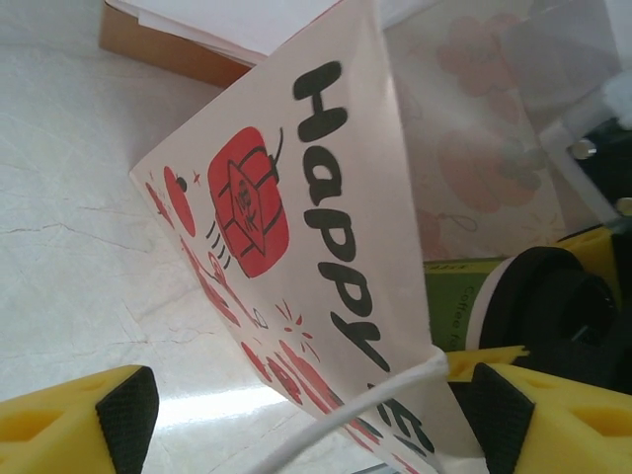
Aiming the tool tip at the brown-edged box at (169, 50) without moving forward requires ten centimetres left and seven centimetres up.
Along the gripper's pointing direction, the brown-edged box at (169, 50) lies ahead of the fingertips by twenty-three centimetres.
